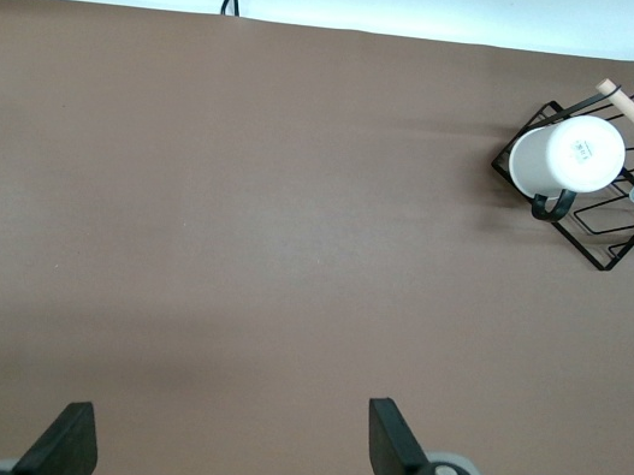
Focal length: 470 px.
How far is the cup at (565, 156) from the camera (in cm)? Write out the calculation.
Physical span ~ 8.7 cm
Edges: (547, 126), (586, 191)
Span in the image = sqrt((586 - 547)**2 + (191 - 126)**2) = 76 px
Distance from the camera = focal length * physical span / span in the image = 470 * 8.7 / 76 = 53.8 cm
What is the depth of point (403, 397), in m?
0.644
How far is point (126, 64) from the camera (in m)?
0.652
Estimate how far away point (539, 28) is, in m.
0.678
